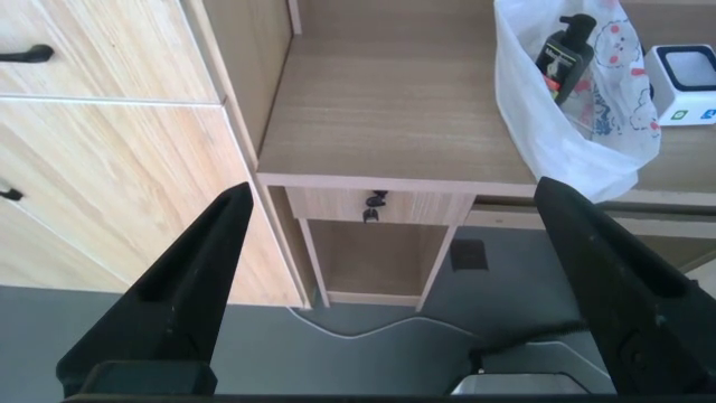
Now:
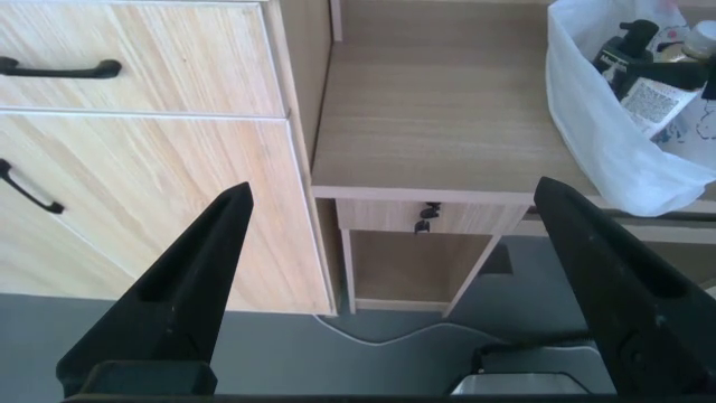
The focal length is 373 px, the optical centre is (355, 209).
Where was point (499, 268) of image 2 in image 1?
[474, 263]
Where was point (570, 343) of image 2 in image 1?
[540, 338]
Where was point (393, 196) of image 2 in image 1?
[337, 184]
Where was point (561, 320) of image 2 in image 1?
[533, 316]
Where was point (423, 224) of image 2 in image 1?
[370, 212]
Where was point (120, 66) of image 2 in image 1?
[51, 51]
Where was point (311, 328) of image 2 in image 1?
[287, 321]
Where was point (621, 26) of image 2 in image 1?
[561, 19]
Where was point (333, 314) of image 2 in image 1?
[306, 306]
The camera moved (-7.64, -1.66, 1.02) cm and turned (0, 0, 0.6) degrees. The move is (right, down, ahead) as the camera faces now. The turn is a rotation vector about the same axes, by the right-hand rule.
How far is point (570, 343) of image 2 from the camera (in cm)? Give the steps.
Same point in image 1: (540, 338)
Lens distortion: small
Without the rotation = (540, 338) rotated by (0, 0, -0.6) degrees = (541, 336)
Shift in x = 541 − 570 = -29 px
Pixels from centre = 541 − 355 = 186 px
Depth = (focal length × move right − pixels from centre × move ahead) ÷ shift = (373 × (-7.64) − 186 × 1.02) ÷ (-29) = (-2849.72 − 189.72) ÷ (-29) = -3039.44 ÷ (-29) = 104.8 cm
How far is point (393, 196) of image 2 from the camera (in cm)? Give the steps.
Same point in image 1: (337, 184)
Lens distortion: small
Without the rotation = (337, 184) rotated by (0, 0, -0.6) degrees = (337, 184)
Shift in x = 337 − 393 = -56 px
Pixels from centre = 337 − 355 = -18 px
Depth = (focal length × move right − pixels from centre × move ahead) ÷ shift = (373 × (-7.64) − (-18) × 1.02) ÷ (-56) = (-2849.72 − (-18.36)) ÷ (-56) = -2831.36 ÷ (-56) = 50.6 cm
